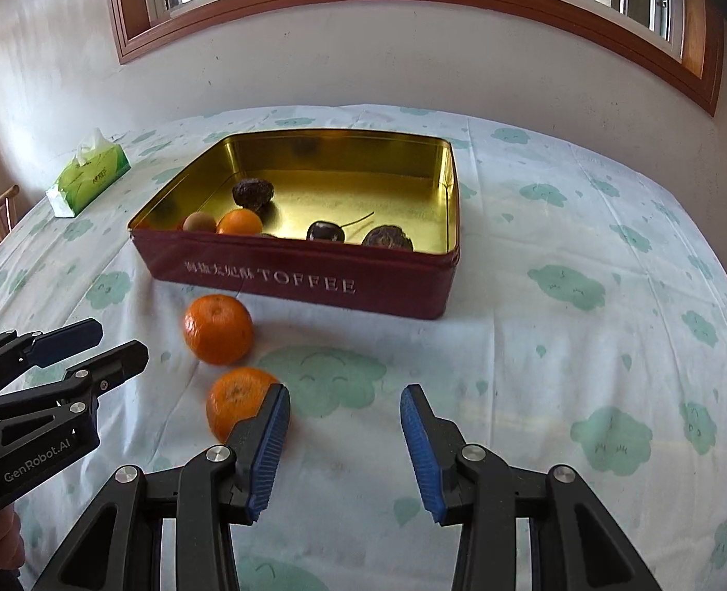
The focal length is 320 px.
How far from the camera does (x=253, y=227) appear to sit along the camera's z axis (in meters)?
0.211

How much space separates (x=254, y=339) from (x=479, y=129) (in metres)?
0.445

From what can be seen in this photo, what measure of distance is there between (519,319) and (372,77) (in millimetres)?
588

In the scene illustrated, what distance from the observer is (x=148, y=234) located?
0.184 meters

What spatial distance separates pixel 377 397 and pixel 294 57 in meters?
0.699

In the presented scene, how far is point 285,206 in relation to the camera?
10.94 inches

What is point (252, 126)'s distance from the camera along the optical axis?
45.5cm

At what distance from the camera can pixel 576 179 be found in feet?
1.119

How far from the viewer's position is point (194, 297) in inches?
8.17

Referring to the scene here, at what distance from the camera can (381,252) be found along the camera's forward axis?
161 mm

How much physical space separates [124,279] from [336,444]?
0.229m

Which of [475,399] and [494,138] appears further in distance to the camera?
[494,138]

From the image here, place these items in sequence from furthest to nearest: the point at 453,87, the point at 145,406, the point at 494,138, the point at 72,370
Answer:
1. the point at 453,87
2. the point at 494,138
3. the point at 145,406
4. the point at 72,370

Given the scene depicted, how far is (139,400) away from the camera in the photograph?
0.496 ft

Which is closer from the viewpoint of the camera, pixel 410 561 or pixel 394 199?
pixel 410 561

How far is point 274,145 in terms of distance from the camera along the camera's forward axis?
30.4cm

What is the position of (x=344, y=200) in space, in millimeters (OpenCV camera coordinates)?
(-17, -87, 281)

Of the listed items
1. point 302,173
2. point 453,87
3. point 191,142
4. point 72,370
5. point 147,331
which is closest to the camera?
point 72,370

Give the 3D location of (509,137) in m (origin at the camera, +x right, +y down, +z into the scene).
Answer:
(0.226, -0.244, 0.411)

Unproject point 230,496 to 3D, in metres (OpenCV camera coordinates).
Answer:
(-0.031, 0.047, 0.060)

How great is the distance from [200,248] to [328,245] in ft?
0.286

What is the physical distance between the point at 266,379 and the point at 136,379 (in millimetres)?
103

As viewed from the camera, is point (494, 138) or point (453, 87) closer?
point (494, 138)
